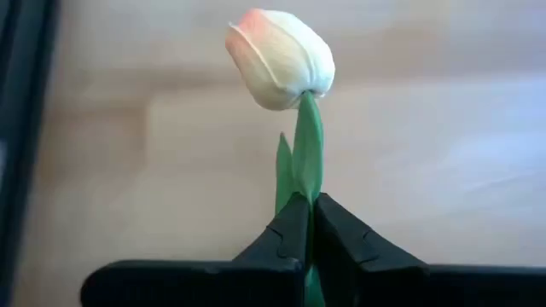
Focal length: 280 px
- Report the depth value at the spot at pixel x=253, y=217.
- 6.5 inches
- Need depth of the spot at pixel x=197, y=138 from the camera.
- 7.0 inches
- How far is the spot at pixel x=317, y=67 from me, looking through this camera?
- 4.2 inches
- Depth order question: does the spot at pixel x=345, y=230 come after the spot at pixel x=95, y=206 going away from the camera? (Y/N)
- N
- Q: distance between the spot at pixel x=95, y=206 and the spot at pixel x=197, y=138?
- 2.9 inches
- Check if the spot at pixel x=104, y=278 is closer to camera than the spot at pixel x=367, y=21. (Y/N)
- Y
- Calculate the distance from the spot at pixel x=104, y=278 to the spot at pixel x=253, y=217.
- 5.2 inches
